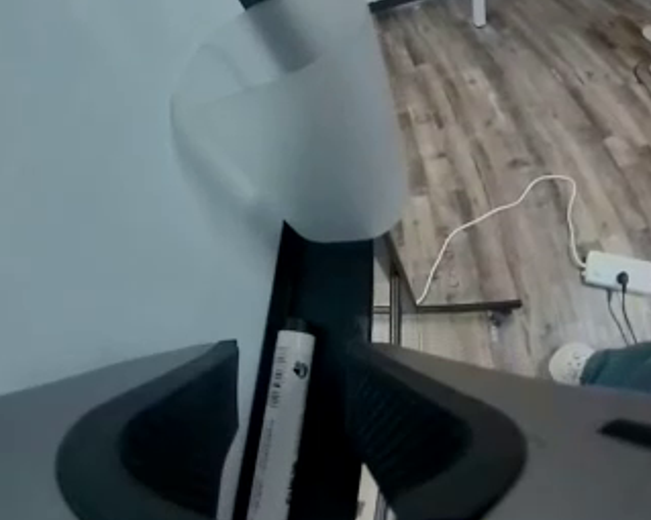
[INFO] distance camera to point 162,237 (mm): 92
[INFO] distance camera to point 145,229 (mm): 86
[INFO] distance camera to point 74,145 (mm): 61
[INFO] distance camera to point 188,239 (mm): 104
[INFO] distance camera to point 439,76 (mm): 1302
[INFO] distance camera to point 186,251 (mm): 103
